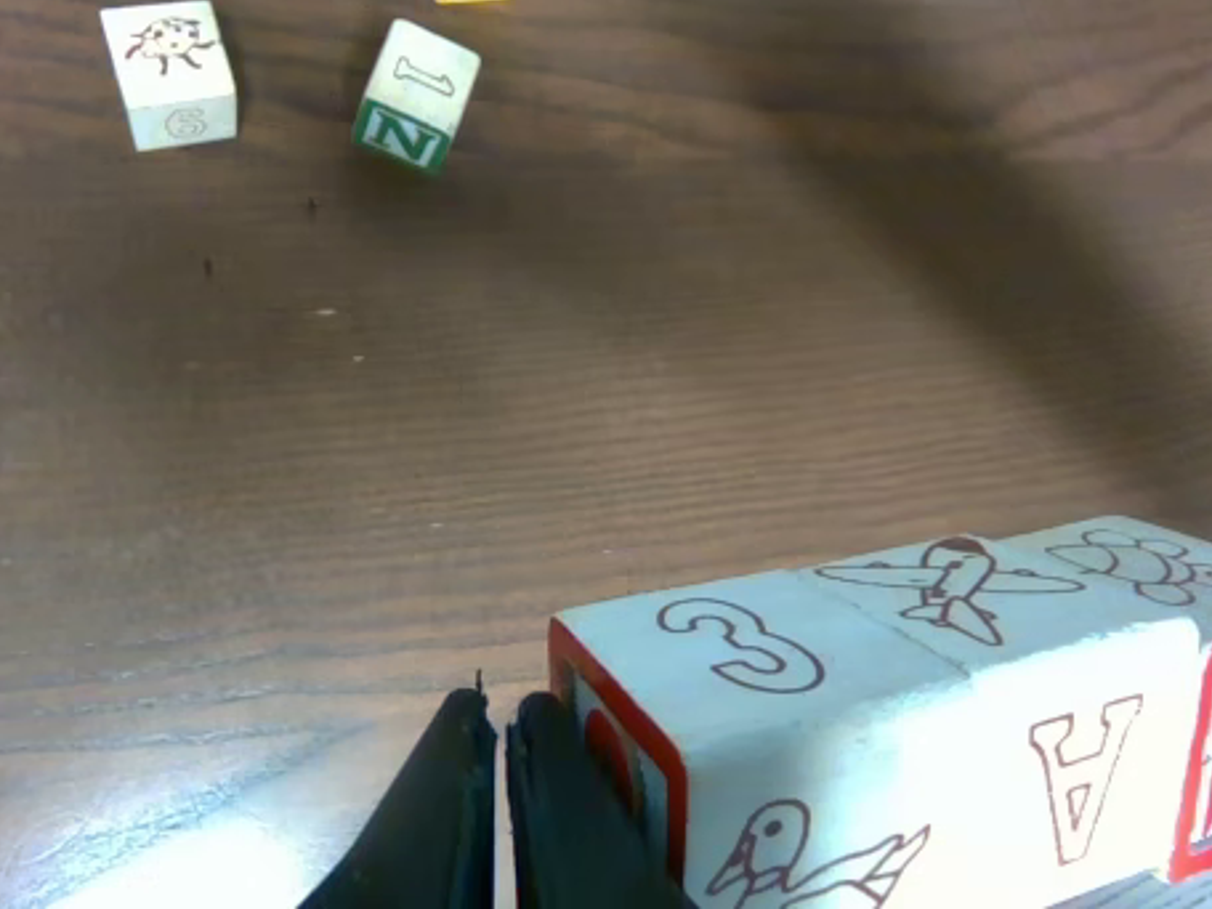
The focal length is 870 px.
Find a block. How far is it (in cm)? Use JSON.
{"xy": [166, 35], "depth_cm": 24.1}
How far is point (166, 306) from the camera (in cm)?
25.9
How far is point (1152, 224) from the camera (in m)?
0.399
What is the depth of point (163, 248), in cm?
26.2
